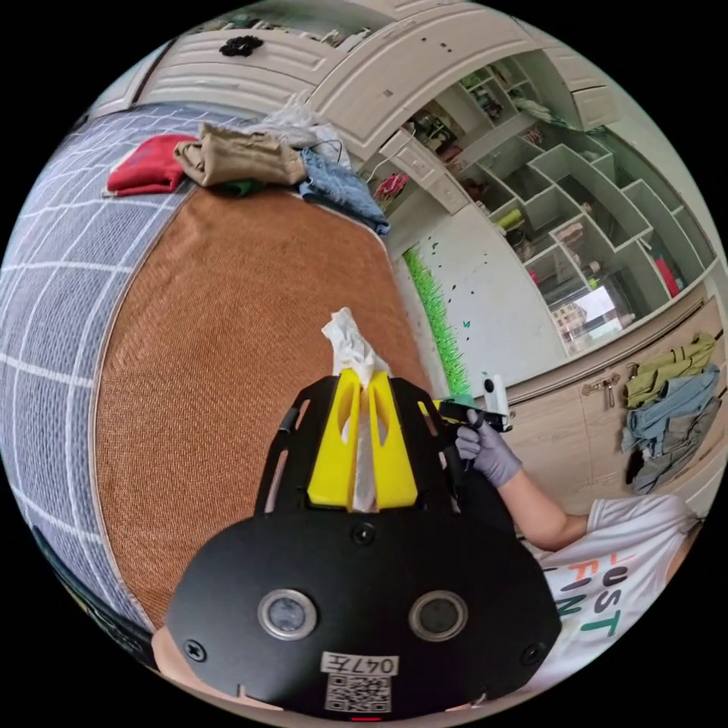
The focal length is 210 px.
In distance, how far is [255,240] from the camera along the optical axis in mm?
548

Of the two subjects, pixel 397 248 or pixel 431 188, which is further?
pixel 397 248

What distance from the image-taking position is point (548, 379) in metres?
1.474

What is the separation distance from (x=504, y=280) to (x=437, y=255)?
903 mm

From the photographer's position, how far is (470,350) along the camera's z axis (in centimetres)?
198.1

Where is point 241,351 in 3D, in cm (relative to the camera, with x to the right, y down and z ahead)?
(-27.7, -4.4, 42.6)

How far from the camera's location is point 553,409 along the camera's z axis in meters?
1.397

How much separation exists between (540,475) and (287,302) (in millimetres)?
2274

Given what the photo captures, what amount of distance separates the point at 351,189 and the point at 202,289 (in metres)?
1.027

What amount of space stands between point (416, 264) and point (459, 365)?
1.413m

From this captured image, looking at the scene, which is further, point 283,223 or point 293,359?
point 283,223

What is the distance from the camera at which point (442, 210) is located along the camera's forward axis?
2.148 metres

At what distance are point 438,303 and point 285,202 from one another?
195.5 centimetres

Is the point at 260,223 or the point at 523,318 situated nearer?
the point at 260,223

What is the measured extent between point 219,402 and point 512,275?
2.321 meters

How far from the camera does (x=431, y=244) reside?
2.314 m

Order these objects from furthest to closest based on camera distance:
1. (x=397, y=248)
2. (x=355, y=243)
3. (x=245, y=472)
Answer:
(x=397, y=248) > (x=355, y=243) > (x=245, y=472)

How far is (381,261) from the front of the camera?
0.976m

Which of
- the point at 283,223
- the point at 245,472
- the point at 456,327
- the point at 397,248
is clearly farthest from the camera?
the point at 397,248

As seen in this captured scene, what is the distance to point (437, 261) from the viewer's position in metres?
2.260

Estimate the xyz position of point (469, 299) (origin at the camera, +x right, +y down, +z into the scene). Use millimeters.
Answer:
(1060, -736, 1989)

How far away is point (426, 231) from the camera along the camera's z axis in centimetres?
235.7

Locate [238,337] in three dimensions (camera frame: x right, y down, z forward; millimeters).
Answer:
(-290, -78, 431)
